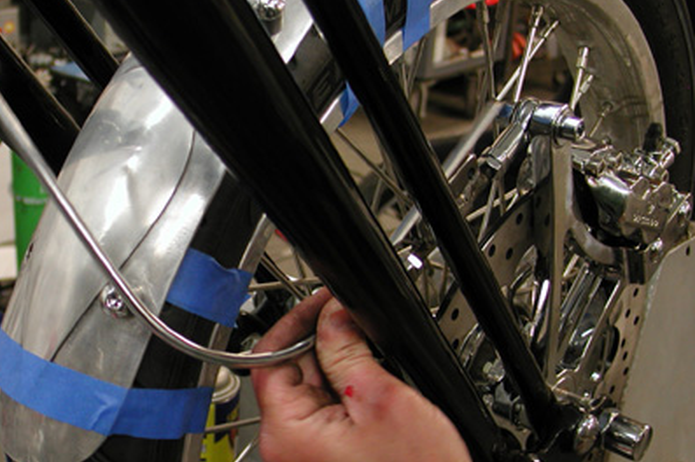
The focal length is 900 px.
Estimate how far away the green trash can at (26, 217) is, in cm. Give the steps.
Edge pixels: (13, 153), (19, 267)
Real size ≈ 27.0 cm
Apparent size = √((19 − 13)² + (267 − 153)²) = 114 px
Distance = focal length × real size ÷ apparent size = 900 × 27.0 ÷ 114 = 213.2 cm
